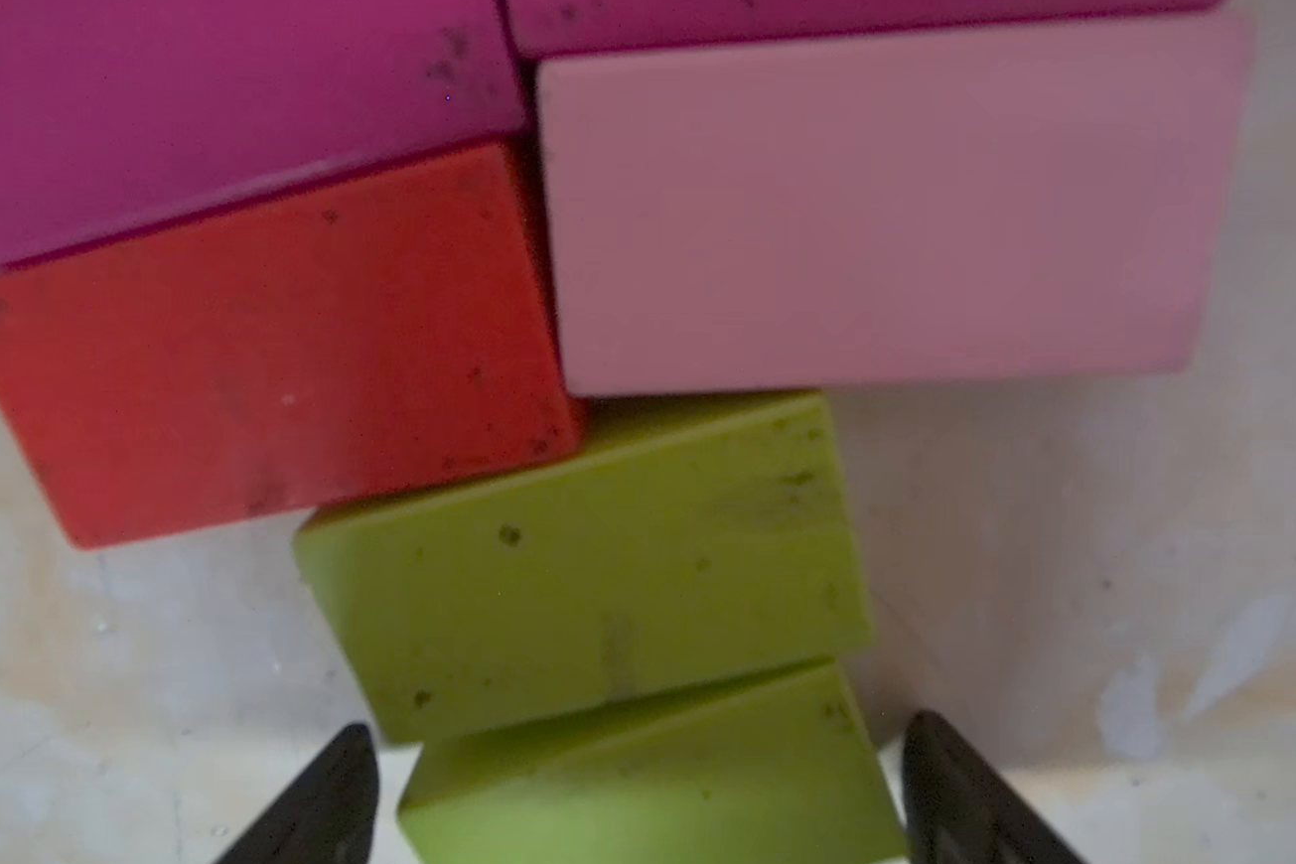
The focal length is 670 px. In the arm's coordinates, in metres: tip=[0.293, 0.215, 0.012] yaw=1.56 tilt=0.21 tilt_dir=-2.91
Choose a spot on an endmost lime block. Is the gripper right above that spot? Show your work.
Endmost lime block: pixel (645, 819)
Going straight down, the gripper lands at: (623, 774)
Error right in the picture ≈ 0.003 m
Error up in the picture ≈ 0.004 m
Picture right, in the arm's axes = (cos(yaw), sin(yaw)) = (cos(1.56), sin(1.56)) = (0.011, 1.000)
Picture up, in the arm's axes = (-sin(yaw), cos(yaw)) = (-1.000, 0.011)
Move = error right × picture right + error up × picture up = 0.003 × (0.011, 1.000) + 0.004 × (-1.000, 0.011) = (-0.004, 0.003) m
Goal = tip + move = (0.293, 0.215) + (-0.004, 0.003) = (0.289, 0.218) m
Distance to move = √((-0.004)² + 0.003²) = 0.005 m
Lined up (within 0.02 m)? 0.005 < 0.02, so yes
